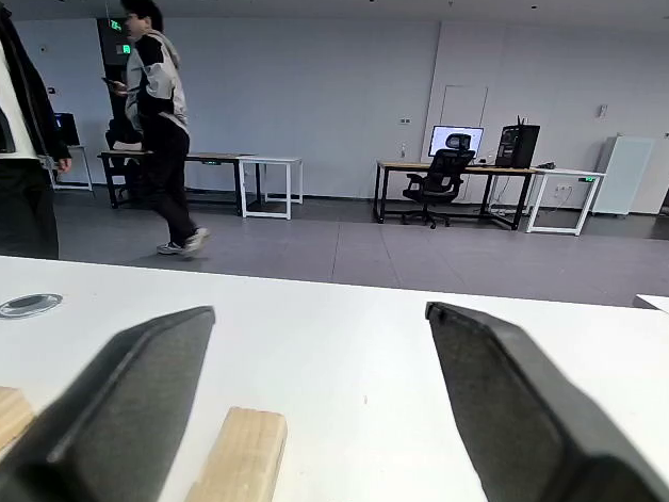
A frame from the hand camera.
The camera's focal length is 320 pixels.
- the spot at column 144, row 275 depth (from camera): 379mm
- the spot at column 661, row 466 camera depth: 174mm
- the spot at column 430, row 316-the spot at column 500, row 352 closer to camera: the spot at column 500, row 352
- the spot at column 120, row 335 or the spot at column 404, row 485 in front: the spot at column 120, row 335
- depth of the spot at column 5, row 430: 165mm
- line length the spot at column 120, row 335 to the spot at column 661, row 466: 280mm
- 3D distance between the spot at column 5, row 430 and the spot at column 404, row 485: 219mm
